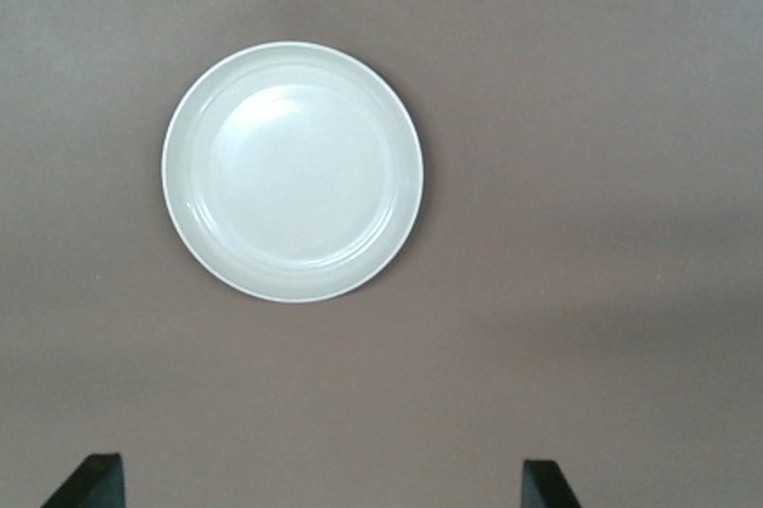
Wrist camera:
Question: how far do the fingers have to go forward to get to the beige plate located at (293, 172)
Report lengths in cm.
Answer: Roughly 37.7 centimeters ahead of the tips.

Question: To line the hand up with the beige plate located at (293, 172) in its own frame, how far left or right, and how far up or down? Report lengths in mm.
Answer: Shift 49 millimeters left and 59 millimeters up.

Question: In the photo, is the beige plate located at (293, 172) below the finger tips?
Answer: No.

